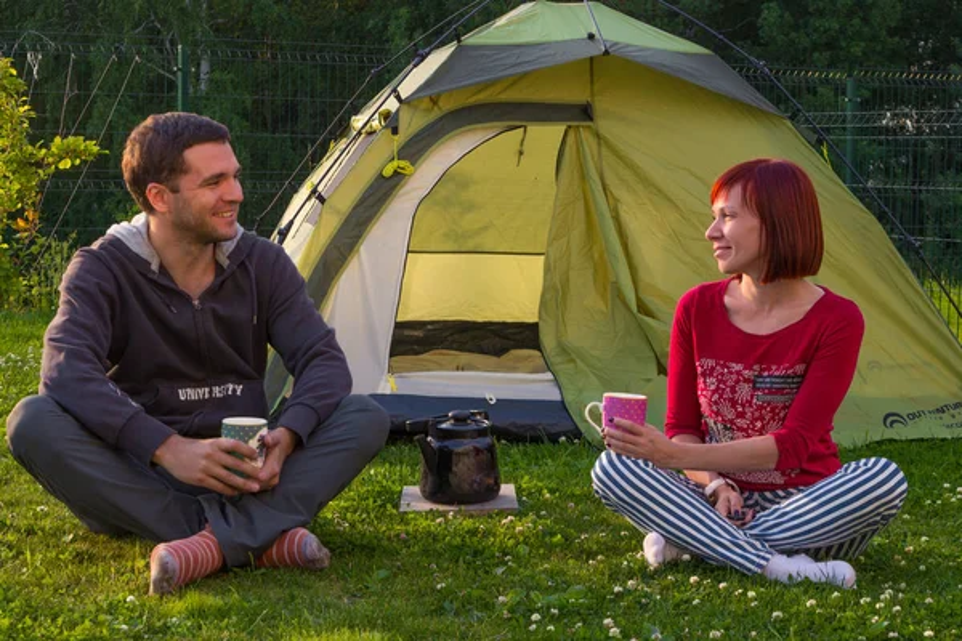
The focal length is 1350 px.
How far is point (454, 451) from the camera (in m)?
4.141
